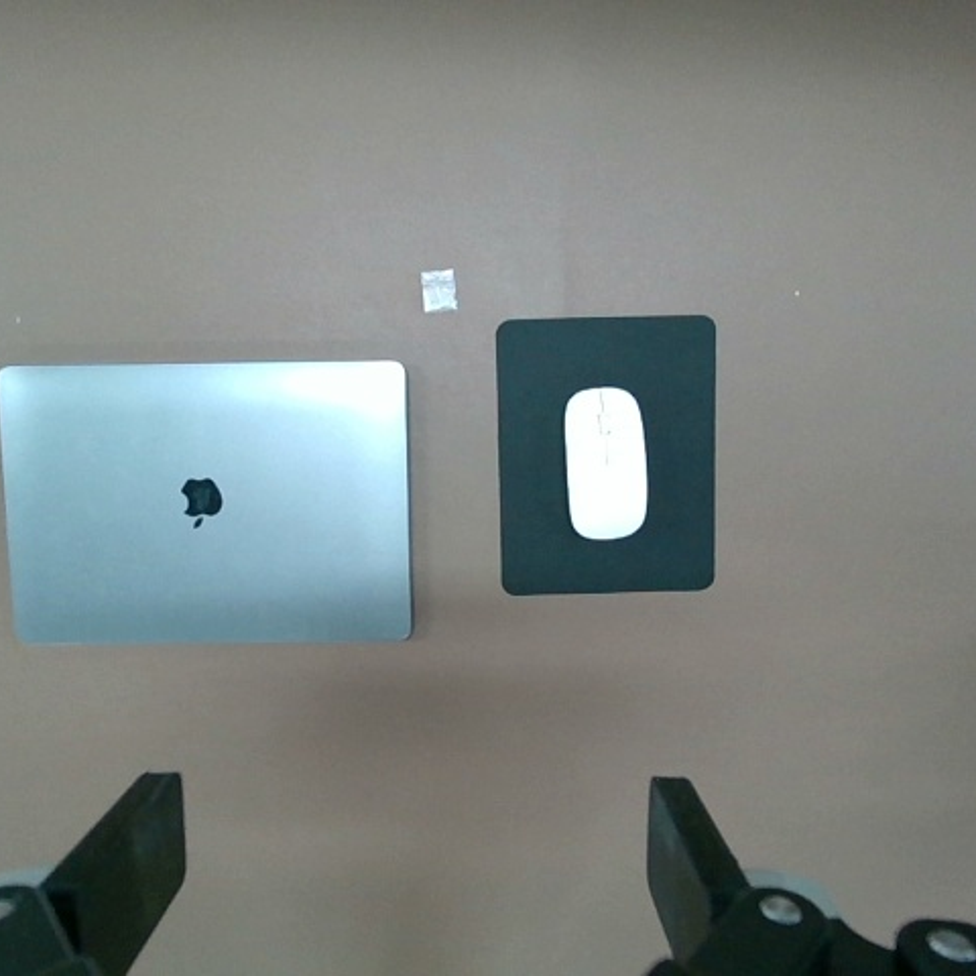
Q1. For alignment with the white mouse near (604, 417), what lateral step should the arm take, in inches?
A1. right by 4.3 in

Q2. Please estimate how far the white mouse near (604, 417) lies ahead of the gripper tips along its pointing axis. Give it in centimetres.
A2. 42.4 cm

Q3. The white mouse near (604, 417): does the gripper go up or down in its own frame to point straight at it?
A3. up

